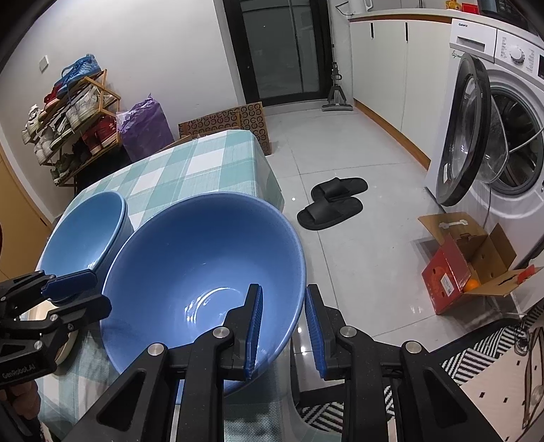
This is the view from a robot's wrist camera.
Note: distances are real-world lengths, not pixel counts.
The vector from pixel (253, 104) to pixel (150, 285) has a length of 1.145 m.
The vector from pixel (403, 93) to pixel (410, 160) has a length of 0.411 m.
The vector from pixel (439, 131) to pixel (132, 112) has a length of 1.360 m.
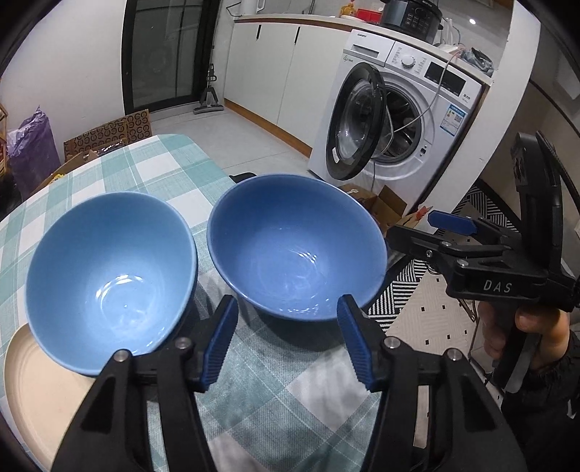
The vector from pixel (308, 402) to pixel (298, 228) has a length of 0.200 m.
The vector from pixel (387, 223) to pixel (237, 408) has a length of 0.996 m.
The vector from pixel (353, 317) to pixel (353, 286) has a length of 0.130 m.
